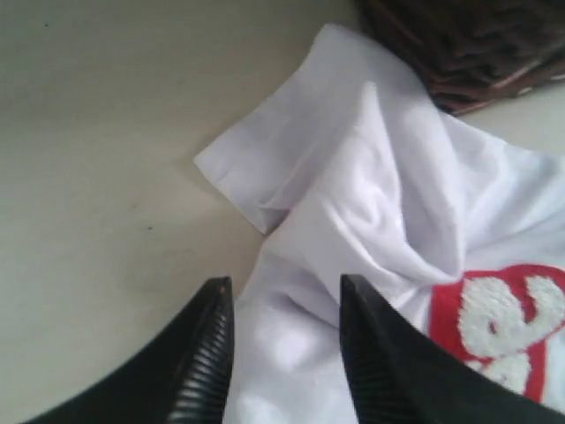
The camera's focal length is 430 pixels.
100 mm: is the spot at (62, 162) farther than that from the camera? Reply YES or NO.

YES

Report the point-to-point distance between the spot at (113, 307) and the spot at (557, 219). I need it in millimetres.

about 229 mm

How far apart, point to point, are the spot at (62, 162) and the spot at (77, 296) (millimetres)?

about 72 mm

Length of the straight line joining the spot at (428, 230) and the spot at (149, 303) (millimetres)?

about 143 mm

What's the depth of the spot at (77, 296) in this frame (millimetres)?

about 217 mm

How far back from the lens is the spot at (484, 157) (millimetres)?

about 236 mm

